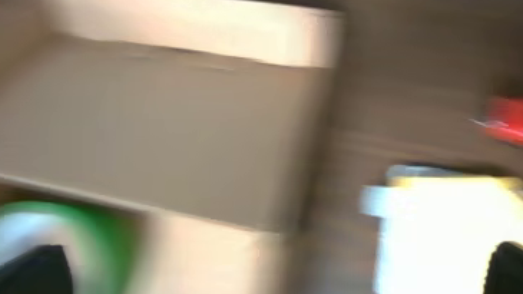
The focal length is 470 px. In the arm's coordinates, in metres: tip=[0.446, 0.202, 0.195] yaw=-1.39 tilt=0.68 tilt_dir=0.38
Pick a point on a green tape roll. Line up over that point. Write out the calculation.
Green tape roll: at (23, 225)
Where the gripper would land: (329, 238)
Gap right in the image ≈ -0.180 m
Gap up in the image ≈ 0.006 m
Image right, in the arm's axes = (cos(yaw), sin(yaw)) = (cos(-1.39), sin(-1.39)) = (0.180, -0.984)
Image up, in the arm's axes = (-sin(yaw), cos(yaw)) = (0.984, 0.180)
Move = gap right × image right + gap up × image up = -0.180 × (0.180, -0.984) + 0.006 × (0.984, 0.180) = (-0.026, 0.178) m
New position = tip + move = (0.446, 0.202) + (-0.026, 0.178) = (0.420, 0.380) m
Length of the move = √((-0.026)² + 0.178²) = 0.180 m
Lined up to begin with (within 0.02 m)? 0.180 ≥ 0.02, so no
